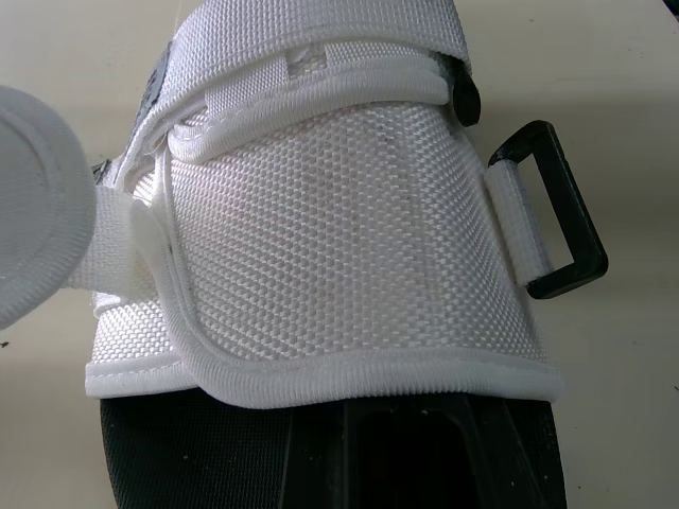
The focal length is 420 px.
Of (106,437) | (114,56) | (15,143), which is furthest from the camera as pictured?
(114,56)

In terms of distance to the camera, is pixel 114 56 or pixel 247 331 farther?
pixel 114 56

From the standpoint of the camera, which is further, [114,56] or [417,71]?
[114,56]

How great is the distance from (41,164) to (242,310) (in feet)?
0.122

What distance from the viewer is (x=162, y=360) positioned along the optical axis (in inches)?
2.90

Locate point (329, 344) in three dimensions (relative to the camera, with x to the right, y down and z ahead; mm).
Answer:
(-2, 13, 61)

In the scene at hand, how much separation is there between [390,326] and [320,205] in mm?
22

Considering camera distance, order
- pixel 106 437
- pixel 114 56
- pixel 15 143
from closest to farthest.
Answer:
pixel 15 143, pixel 106 437, pixel 114 56

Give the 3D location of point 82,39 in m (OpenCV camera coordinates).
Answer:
(-0.110, -0.091, 0.175)

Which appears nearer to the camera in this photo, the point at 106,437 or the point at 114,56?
the point at 106,437

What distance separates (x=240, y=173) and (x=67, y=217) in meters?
0.028

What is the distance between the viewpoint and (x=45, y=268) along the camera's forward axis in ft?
0.203

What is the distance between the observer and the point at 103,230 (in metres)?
0.075

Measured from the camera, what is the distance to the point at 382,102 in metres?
0.073

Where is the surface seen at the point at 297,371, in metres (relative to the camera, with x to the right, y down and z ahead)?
(-0.006, 0.017, 0.061)

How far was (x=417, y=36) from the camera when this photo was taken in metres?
0.077

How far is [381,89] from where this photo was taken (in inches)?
2.83

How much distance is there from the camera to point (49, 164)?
63 mm

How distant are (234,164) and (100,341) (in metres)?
0.049

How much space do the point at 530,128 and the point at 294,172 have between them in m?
0.065

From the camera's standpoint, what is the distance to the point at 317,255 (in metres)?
0.067

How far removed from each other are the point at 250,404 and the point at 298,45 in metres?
0.060

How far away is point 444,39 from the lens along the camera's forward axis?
7.9cm
